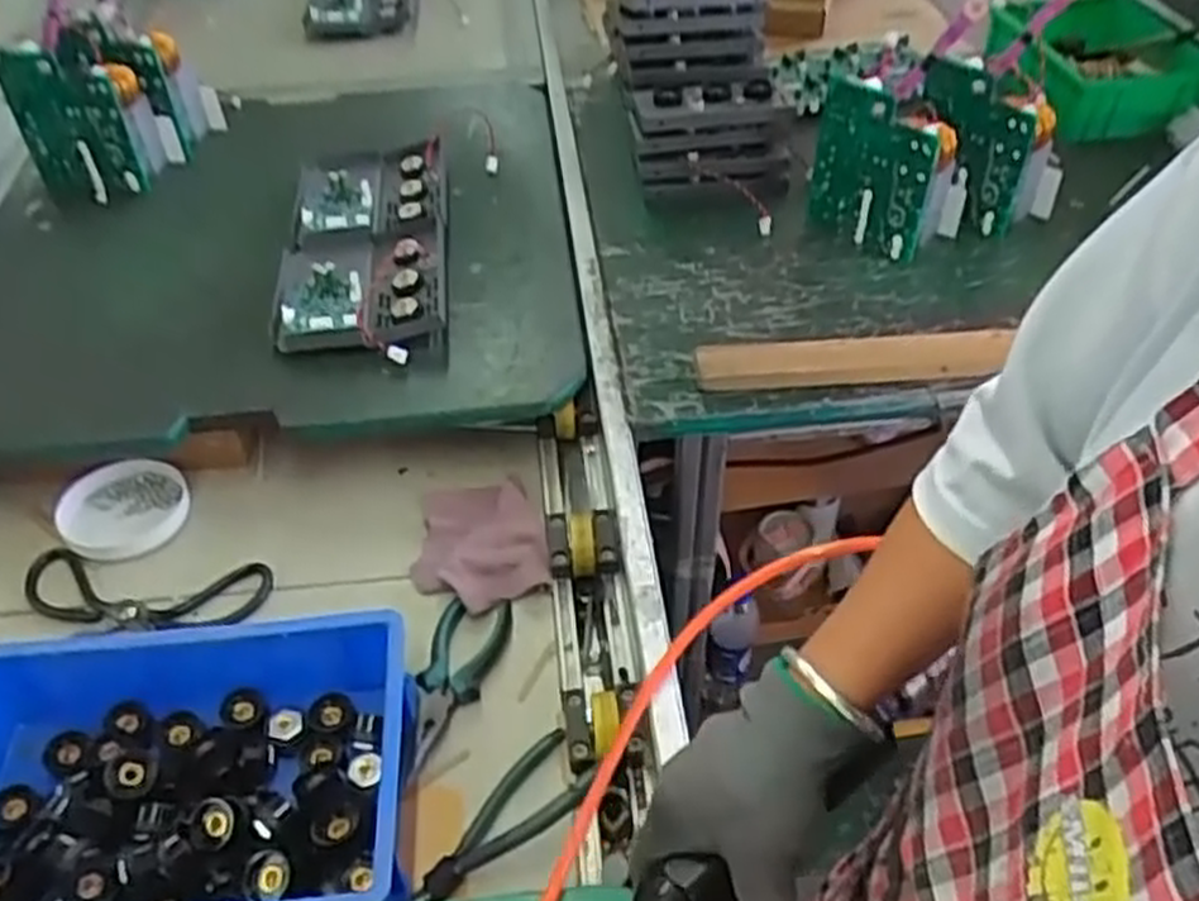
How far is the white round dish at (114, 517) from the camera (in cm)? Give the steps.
Edge pixels: (53, 510), (189, 510)
Real size ≈ 11.4 cm
Size in pixels = 189 − 53 = 136 px
Focal length ≈ 990 px
Distance = focal length × real size ÷ size in pixels = 990 × 11.4 ÷ 136 = 83.0 cm
